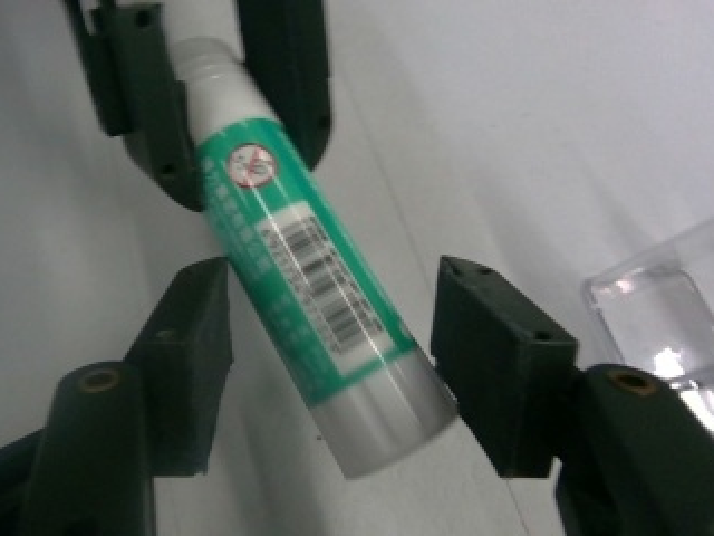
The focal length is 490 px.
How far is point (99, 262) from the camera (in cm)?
13.5
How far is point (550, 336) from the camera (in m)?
0.067
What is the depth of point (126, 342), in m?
0.128
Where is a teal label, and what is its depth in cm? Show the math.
Position in the image: (333, 327)
Edges: (227, 127), (362, 377)
Size in pixels = sqrt((362 - 227)**2 + (377 - 127)**2) = 284 px
True size ~ 5.6 cm
Distance = focal length * true size / size in pixels = 490 * 5.6 / 284 = 9.7 cm
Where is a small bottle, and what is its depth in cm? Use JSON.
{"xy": [380, 403], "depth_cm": 8.5}
